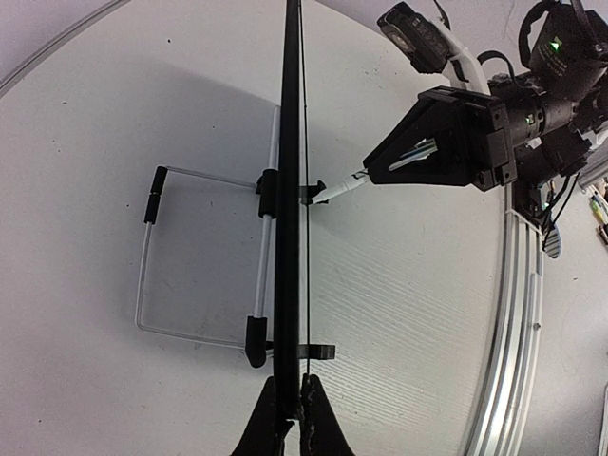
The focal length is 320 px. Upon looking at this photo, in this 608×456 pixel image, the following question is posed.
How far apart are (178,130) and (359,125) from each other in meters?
0.230

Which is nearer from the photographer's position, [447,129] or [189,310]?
[447,129]

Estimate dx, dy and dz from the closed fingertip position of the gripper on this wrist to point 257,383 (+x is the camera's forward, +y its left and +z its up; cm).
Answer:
(15.9, 3.3, -8.6)

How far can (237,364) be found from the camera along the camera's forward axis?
255 mm

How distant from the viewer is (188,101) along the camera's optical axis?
34.8 centimetres

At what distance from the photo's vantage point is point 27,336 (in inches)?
7.99

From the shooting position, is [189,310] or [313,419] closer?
[313,419]

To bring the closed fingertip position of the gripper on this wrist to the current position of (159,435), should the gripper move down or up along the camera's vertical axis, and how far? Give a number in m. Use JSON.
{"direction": "down", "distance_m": 0.123}

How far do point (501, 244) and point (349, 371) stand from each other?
303 millimetres

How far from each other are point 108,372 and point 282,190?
24.4cm

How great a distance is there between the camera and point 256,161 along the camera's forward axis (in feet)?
1.116

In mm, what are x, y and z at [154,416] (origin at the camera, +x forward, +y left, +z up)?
(216, 117, -159)

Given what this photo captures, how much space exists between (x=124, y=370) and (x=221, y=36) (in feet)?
1.439

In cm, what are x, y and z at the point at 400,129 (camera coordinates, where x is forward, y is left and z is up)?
(22.8, -7.8, 7.0)

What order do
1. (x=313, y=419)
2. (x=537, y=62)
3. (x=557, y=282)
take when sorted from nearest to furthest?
(x=313, y=419) → (x=537, y=62) → (x=557, y=282)

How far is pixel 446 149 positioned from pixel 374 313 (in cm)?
17.4

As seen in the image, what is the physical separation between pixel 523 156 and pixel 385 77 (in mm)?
287

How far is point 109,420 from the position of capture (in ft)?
0.662

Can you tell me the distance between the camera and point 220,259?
28.8cm

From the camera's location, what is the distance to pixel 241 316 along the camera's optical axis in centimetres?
27.2

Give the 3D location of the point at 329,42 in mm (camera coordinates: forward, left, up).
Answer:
(474, -54, 296)

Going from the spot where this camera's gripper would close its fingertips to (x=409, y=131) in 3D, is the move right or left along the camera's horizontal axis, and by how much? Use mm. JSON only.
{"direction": "right", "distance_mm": 82}

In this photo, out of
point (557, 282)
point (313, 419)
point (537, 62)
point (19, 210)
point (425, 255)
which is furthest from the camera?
point (557, 282)

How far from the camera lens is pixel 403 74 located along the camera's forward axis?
1.642ft

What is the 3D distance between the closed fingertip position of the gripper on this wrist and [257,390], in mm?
184

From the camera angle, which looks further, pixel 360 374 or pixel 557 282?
pixel 557 282

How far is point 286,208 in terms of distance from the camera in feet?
0.264
